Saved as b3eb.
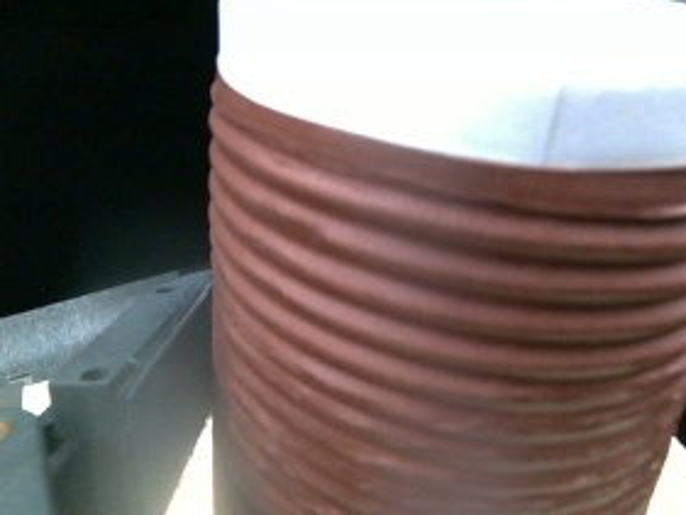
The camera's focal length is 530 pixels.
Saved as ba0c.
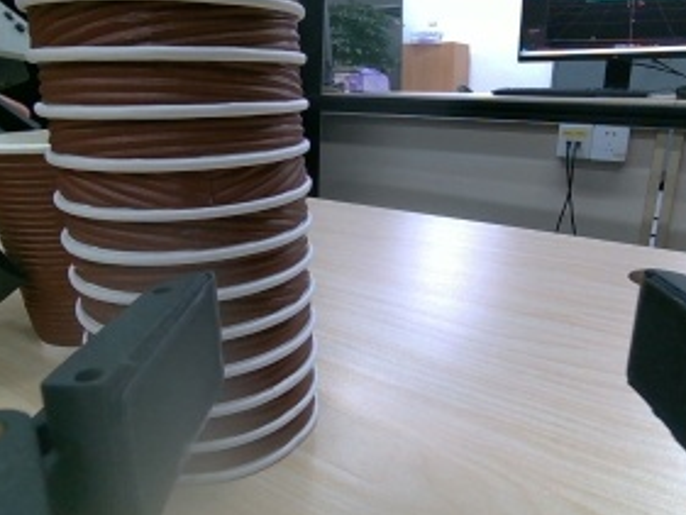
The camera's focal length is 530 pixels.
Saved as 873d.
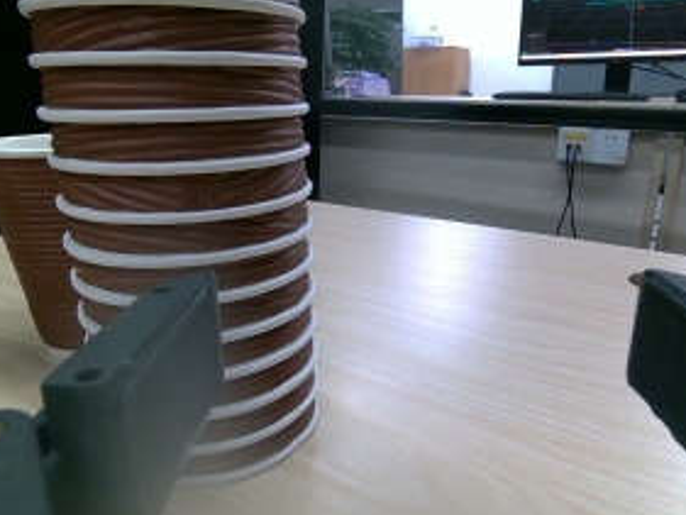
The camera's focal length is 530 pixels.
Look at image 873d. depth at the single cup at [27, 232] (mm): 255
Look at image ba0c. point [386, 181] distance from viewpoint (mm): 1713
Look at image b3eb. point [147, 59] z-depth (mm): 1105
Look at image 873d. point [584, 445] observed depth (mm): 202
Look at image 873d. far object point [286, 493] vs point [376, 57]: point [376, 57]
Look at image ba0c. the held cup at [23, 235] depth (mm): 262
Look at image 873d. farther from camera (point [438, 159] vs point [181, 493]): point [438, 159]
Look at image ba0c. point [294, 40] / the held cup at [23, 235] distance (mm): 172
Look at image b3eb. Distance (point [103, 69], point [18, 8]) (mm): 161
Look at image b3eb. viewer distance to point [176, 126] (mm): 1198
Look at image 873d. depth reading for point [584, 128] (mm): 1309
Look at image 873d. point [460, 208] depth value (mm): 1585
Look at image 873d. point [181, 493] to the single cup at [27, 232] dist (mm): 146
